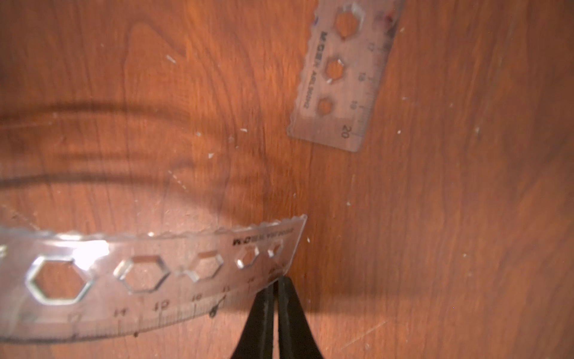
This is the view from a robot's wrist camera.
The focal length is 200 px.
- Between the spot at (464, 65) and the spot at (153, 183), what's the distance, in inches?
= 5.2
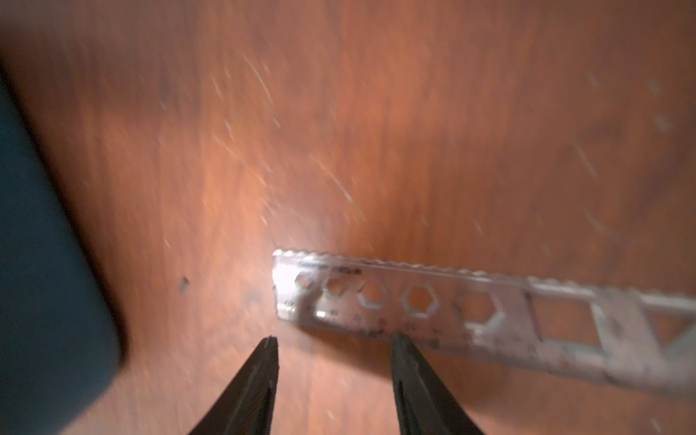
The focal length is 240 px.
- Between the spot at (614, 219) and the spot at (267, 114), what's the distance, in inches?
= 4.5
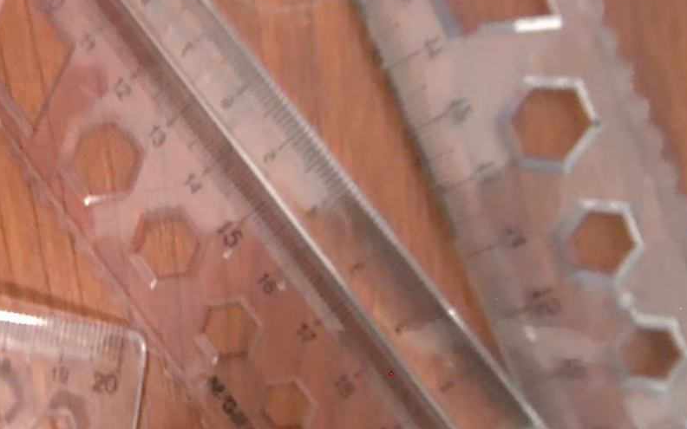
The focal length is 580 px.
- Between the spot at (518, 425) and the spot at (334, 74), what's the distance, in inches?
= 2.4
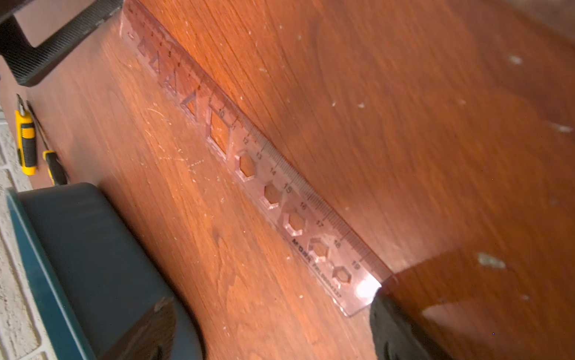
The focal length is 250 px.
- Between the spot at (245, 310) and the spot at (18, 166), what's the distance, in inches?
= 33.5
